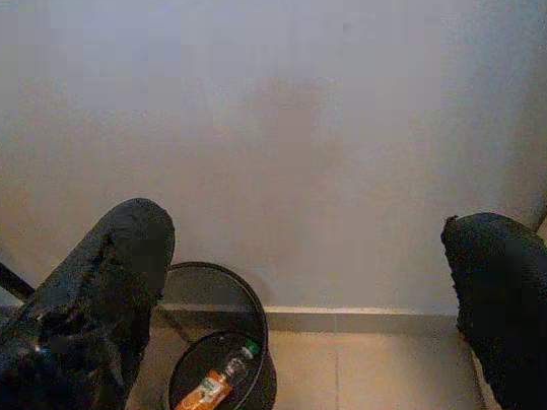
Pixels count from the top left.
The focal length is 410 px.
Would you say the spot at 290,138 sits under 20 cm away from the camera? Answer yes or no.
no
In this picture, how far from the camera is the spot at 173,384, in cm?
The spot at 173,384 sits about 77.5 cm away.
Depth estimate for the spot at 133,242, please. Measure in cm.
It's 8.2 cm away.
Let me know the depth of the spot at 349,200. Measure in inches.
The camera is 19.1 in from the spot at 349,200.
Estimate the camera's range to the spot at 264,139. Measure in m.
Close to 0.423 m.
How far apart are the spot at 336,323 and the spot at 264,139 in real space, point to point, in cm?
Looks like 46.1 cm.
